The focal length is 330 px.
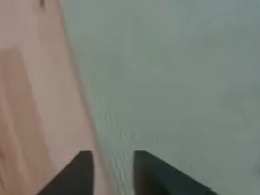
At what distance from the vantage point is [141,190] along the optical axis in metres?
0.10

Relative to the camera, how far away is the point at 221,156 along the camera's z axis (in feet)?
0.52

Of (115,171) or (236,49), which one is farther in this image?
(236,49)

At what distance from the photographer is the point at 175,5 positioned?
0.20 metres

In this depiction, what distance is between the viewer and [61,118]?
16.7 centimetres

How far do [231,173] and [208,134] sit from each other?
20 mm

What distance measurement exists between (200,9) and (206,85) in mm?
48

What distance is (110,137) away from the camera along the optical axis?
16.3cm

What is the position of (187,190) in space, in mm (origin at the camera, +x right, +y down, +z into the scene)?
(13, 21, 78)

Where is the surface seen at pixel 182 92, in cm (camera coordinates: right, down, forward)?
(2.6, -0.3, 17.4)

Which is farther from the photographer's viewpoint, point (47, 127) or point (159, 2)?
point (159, 2)

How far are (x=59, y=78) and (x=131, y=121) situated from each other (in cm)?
4.6

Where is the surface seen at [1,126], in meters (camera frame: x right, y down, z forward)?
(-0.067, 0.015, 0.165)

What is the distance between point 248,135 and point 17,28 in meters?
0.14

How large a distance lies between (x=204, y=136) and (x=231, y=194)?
0.03 meters

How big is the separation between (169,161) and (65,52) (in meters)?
0.08

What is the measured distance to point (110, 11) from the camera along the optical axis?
195mm

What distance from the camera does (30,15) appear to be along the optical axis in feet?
0.64

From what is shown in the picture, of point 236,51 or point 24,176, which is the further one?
point 236,51

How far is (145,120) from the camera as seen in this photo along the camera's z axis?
0.17 metres

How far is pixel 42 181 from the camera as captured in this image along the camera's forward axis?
0.15 m
